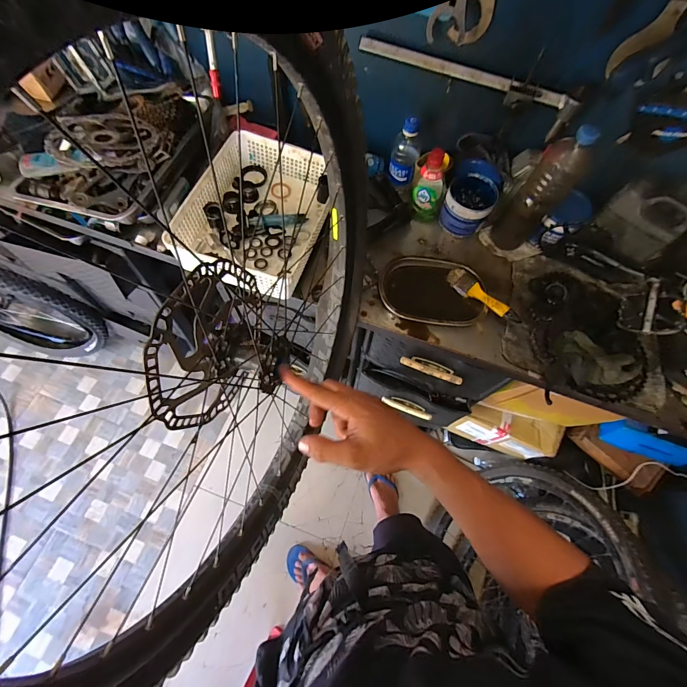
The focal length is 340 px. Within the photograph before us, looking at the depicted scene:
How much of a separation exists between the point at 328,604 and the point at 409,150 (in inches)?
32.29

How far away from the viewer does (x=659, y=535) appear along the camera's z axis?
947 mm

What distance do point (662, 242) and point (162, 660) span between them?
96.8 cm

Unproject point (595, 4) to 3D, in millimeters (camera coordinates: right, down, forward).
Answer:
(354, -476, 482)

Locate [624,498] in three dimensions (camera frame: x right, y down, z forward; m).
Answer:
(0.850, 0.469, 1.040)

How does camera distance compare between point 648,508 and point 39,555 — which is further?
point 39,555

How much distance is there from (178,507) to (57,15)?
1497mm

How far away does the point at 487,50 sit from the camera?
1.876 feet

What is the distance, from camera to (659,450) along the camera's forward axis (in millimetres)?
842

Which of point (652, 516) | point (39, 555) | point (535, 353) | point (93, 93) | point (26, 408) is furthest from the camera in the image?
point (26, 408)

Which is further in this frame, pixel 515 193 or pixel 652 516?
pixel 652 516

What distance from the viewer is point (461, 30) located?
0.545m

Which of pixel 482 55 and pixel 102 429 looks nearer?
pixel 482 55

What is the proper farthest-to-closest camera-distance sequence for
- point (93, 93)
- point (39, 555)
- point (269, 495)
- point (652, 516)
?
point (39, 555) > point (652, 516) > point (93, 93) > point (269, 495)

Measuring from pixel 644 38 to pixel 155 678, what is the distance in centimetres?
98.9

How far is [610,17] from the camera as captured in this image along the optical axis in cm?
48.9

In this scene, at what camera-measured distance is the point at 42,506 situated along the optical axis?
125.3cm

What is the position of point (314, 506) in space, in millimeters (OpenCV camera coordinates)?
(-113, 632, 1329)

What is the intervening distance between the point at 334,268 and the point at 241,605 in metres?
1.220

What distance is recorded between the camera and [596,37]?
0.510 meters

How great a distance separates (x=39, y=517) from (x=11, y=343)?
0.755 meters

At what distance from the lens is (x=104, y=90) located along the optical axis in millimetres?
754

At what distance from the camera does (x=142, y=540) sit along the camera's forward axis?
4.051 feet
